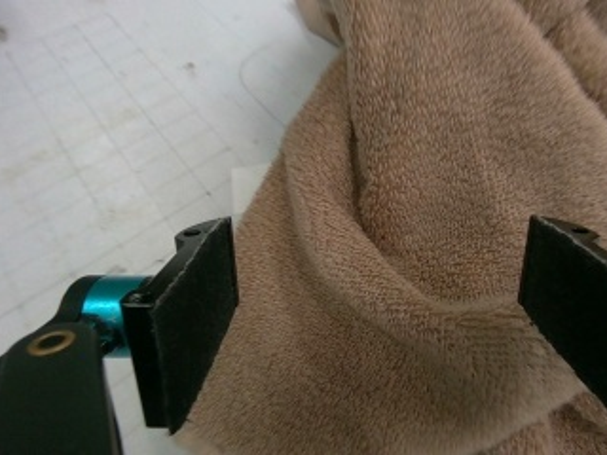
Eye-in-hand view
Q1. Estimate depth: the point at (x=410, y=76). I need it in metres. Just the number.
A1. 0.153

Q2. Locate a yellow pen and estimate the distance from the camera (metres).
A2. no yellow pen in view

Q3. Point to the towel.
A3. (x=463, y=236)

